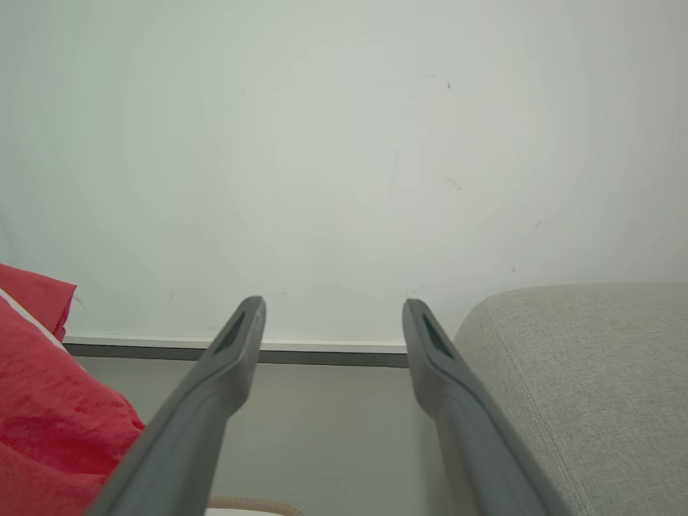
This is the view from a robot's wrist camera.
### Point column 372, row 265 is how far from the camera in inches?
29.0 in.

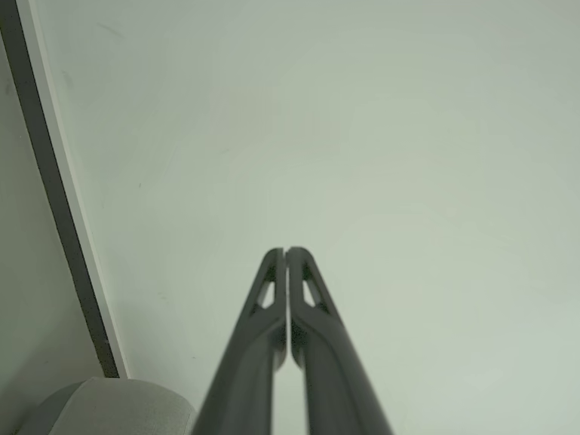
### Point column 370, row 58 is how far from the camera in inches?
25.1 in.

